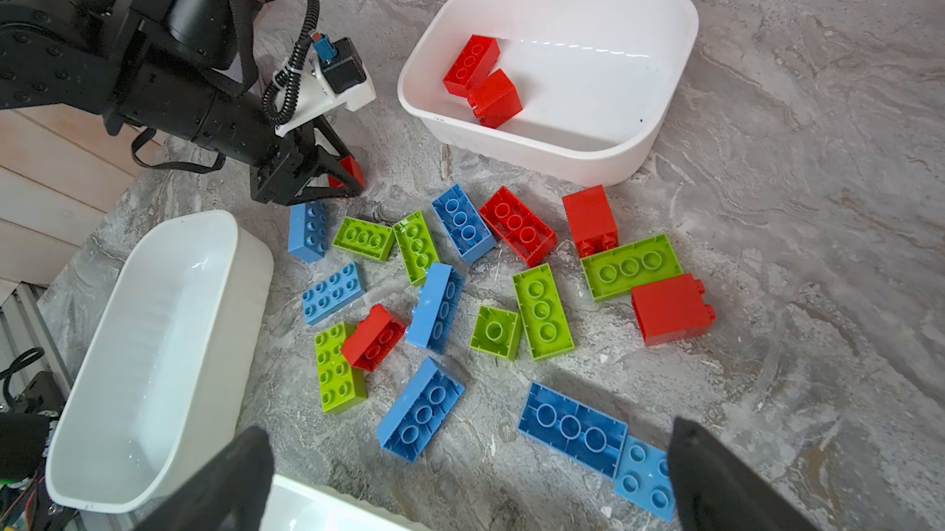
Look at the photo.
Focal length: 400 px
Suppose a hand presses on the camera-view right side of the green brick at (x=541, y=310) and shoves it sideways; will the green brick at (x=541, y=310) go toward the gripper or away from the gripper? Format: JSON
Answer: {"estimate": "toward the gripper"}
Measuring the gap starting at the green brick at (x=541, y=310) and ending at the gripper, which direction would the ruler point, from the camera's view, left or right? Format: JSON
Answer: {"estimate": "left"}
